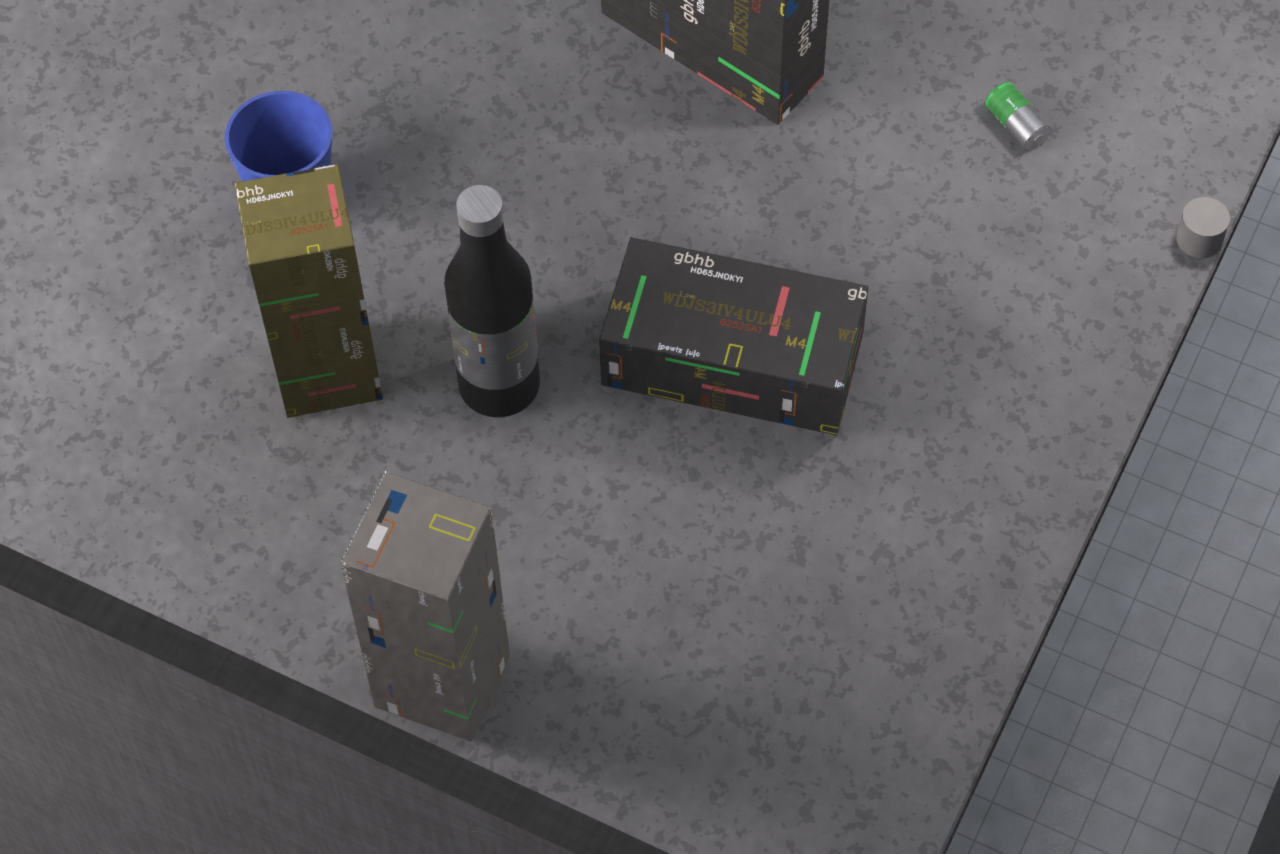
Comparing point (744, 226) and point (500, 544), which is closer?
point (500, 544)

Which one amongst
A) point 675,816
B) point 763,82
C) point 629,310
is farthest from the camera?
point 763,82

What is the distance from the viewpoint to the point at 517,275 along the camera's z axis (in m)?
1.870

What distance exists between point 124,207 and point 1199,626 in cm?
130.0

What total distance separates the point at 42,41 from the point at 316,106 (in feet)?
0.922

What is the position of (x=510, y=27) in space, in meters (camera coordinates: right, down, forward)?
(-0.102, -0.316, 2.171)

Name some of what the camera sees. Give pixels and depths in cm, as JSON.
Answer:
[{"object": "battery", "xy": [1018, 116], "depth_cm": 209.2}]

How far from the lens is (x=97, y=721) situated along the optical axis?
1522 mm

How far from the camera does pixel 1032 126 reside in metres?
2.086

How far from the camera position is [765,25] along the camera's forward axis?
6.655ft

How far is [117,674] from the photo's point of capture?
56.39 inches

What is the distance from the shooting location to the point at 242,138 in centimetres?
204.2

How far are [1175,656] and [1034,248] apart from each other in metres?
0.907

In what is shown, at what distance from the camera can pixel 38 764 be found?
165.7cm

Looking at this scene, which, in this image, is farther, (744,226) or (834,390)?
(744,226)

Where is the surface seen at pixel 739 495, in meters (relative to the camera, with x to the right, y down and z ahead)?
(0.071, 0.049, 1.962)

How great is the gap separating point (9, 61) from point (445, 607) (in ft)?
2.370

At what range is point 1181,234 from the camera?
205.0 centimetres
